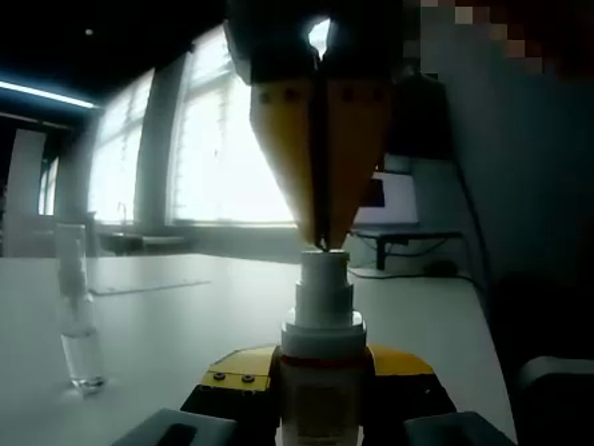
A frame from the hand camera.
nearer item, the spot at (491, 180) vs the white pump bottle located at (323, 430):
The white pump bottle located at (323, 430)
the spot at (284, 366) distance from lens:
8.6cm
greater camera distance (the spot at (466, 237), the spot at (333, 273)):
The spot at (466, 237)
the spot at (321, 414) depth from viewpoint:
8.2cm
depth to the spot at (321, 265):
9.2cm
